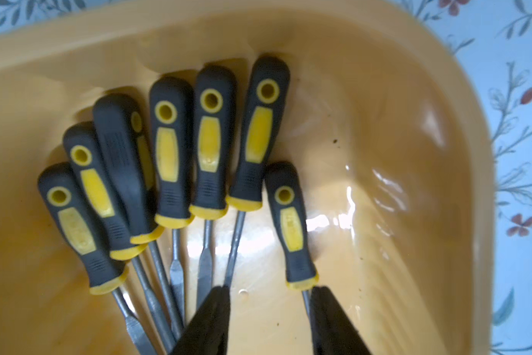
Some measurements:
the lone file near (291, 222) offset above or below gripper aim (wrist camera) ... up: 1cm
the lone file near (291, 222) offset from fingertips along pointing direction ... 3cm
